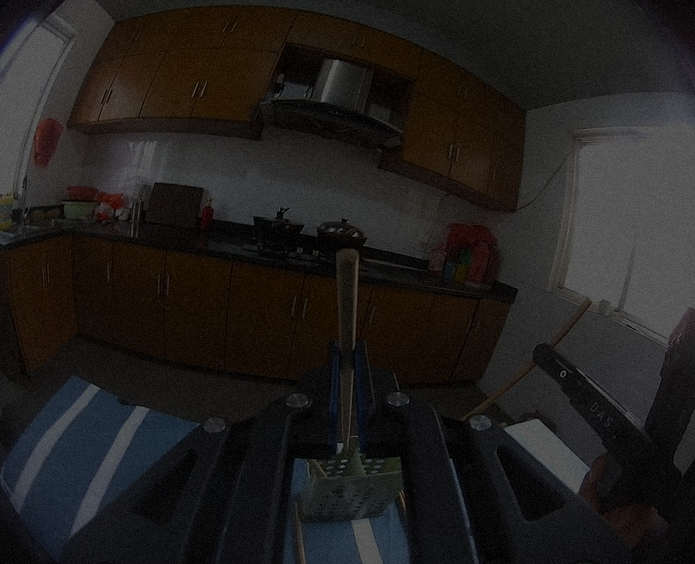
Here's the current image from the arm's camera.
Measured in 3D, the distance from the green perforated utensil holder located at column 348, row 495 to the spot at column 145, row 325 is 1.5 metres.
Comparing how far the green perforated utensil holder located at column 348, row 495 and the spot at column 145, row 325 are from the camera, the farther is the spot at column 145, row 325.
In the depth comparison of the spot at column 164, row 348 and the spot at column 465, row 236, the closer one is the spot at column 164, row 348.
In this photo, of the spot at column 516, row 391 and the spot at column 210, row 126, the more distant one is the spot at column 516, row 391.
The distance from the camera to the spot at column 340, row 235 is 1.5 metres.
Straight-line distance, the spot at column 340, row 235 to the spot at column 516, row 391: 1.6 metres.
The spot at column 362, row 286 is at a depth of 1.4 metres.
